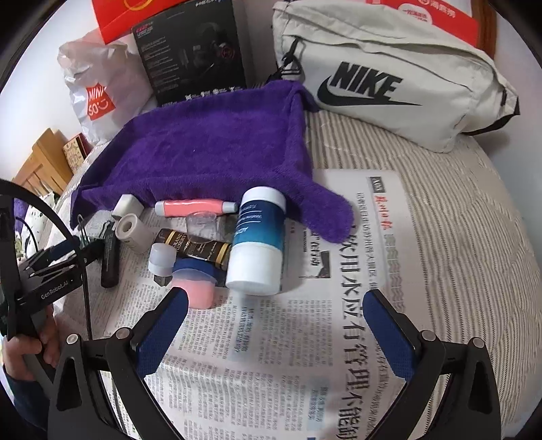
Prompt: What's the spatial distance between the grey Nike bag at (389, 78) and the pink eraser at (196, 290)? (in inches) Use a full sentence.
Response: As the crow flies, the grey Nike bag at (389, 78) to the pink eraser at (196, 290) is 11.8 inches.

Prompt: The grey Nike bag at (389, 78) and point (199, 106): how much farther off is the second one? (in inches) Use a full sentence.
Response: The distance from the camera to point (199, 106) exceeds that to the grey Nike bag at (389, 78) by 4.5 inches.

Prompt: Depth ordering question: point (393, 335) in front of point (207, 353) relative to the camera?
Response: yes

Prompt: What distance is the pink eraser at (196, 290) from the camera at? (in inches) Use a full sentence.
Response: Looking through the camera, the pink eraser at (196, 290) is about 5.4 inches away.

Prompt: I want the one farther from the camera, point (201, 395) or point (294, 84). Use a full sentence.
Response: In terms of distance to the camera, between point (201, 395) and point (294, 84) the larger belongs to point (294, 84).

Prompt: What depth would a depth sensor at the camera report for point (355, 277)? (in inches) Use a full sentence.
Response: From the lens, point (355, 277) is about 5.7 inches away.

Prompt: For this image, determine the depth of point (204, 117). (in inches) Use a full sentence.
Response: Point (204, 117) is at a depth of 11.6 inches.

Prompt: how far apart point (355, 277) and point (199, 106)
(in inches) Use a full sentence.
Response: Taking depth into account, point (355, 277) and point (199, 106) are 13.3 inches apart.

